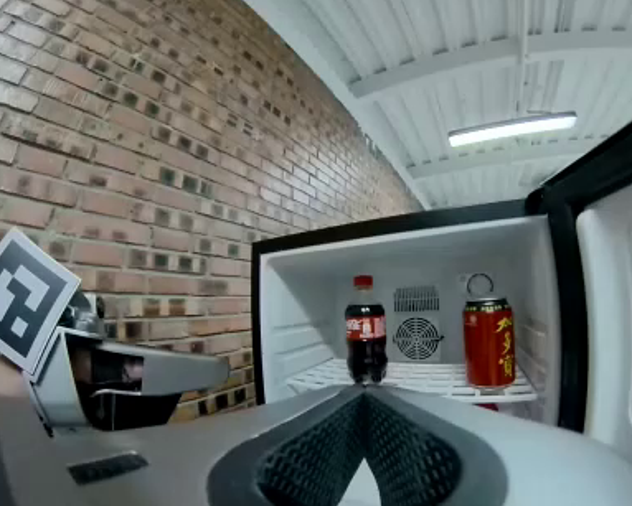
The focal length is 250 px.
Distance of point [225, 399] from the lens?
Relative to the camera, point [225, 399] sits at a depth of 719 millimeters.

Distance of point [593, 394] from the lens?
Relative to the camera, point [593, 394] sits at a depth of 88 millimeters.

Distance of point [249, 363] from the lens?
Relative to the camera, point [249, 363] sits at a depth of 822 millimeters.

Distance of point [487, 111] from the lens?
Relative to the camera, point [487, 111] sits at a depth of 1739 millimeters.

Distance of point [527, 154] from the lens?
Relative to the camera, point [527, 154] sits at a depth of 2088 millimeters.

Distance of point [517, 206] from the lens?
Relative to the camera, point [517, 206] sits at a depth of 199 millimeters.

